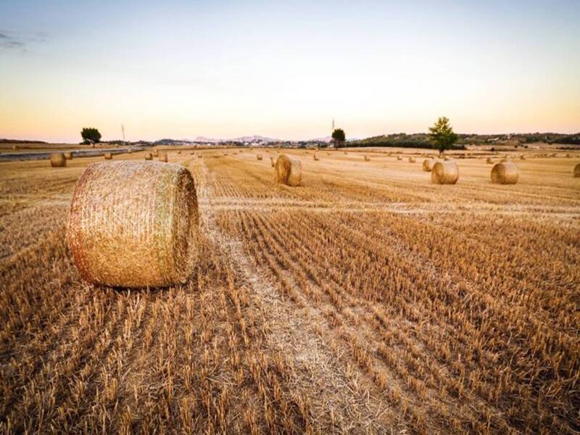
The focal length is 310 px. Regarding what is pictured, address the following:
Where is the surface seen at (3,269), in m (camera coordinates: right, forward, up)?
(-5.55, 5.98, -1.00)

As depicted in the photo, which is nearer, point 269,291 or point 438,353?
point 438,353

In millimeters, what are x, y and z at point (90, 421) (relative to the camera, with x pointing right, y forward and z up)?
(-1787, 2766, -1826)

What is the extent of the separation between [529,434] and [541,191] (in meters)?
18.8

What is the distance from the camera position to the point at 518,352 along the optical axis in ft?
12.9

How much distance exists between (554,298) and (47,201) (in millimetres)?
16886

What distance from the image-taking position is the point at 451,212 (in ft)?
39.5

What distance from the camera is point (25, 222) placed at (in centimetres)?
966

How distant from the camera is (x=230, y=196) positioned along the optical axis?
14.8 metres

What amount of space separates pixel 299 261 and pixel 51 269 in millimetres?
4983

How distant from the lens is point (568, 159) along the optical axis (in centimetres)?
4428

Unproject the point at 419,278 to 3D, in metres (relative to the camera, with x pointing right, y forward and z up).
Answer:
(2.54, 6.07, -1.20)

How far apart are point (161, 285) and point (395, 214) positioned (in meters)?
8.92

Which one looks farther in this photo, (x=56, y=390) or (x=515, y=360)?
(x=515, y=360)

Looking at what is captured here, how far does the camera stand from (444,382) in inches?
134

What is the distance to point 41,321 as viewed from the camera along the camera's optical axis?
4379 millimetres

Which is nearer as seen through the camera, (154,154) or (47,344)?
(47,344)

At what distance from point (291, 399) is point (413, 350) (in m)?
1.75

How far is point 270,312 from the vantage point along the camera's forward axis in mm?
4824

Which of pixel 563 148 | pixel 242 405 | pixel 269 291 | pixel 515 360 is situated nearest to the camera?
pixel 242 405

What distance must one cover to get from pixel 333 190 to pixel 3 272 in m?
14.2

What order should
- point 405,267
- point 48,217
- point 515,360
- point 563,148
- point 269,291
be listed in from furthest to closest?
point 563,148 → point 48,217 → point 405,267 → point 269,291 → point 515,360

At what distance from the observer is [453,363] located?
3697 mm
